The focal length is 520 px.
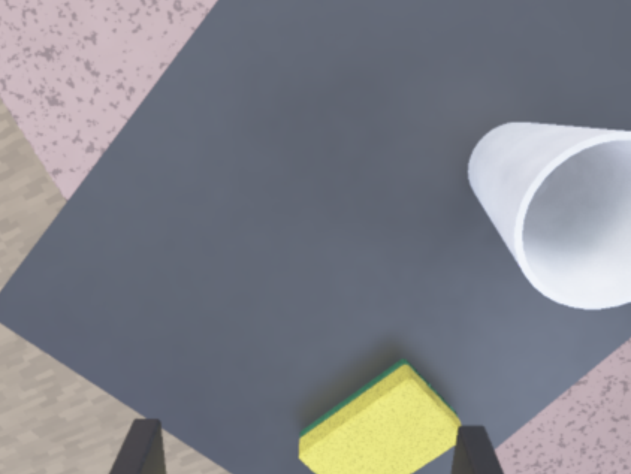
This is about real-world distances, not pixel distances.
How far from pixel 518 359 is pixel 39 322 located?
328 millimetres

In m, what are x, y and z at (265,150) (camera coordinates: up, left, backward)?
(0.053, 0.030, -0.310)

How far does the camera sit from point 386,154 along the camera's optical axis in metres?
0.31

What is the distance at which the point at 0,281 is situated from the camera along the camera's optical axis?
1.20 m

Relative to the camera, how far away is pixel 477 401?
0.38 m

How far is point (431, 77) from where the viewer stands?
295 millimetres

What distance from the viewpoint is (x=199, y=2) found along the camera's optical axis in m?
0.28

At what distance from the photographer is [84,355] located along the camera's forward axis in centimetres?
35.9

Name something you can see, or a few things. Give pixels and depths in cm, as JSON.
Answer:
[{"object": "sponge", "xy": [379, 434], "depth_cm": 35.4}, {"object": "cup", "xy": [589, 208], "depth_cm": 27.8}]

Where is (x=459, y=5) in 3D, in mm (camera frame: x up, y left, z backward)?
(128, -80, -282)

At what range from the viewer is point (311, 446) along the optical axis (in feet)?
1.18

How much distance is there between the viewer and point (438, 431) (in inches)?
13.93
